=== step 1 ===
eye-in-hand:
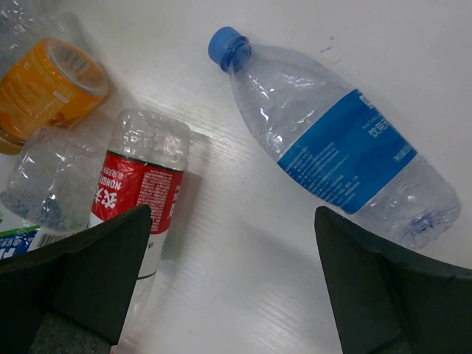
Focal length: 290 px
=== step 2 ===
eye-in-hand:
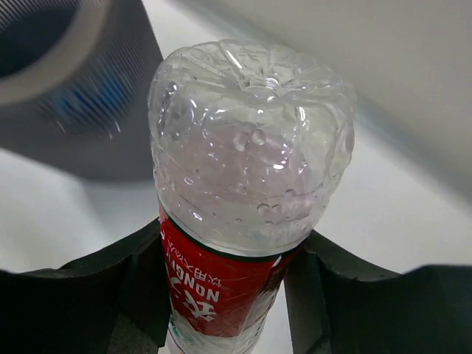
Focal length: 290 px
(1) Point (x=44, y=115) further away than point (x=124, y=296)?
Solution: Yep.
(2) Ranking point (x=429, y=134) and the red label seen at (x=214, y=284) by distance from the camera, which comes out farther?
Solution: Point (x=429, y=134).
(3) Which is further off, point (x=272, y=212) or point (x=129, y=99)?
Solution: Point (x=129, y=99).
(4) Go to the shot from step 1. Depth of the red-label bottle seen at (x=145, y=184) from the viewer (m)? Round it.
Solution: 0.21 m.
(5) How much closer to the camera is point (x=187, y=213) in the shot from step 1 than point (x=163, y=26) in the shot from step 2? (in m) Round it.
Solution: 0.41 m.
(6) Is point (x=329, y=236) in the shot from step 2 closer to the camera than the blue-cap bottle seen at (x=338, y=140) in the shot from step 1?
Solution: Nope.
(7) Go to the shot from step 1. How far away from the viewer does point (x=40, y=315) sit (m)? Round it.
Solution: 0.07 m.
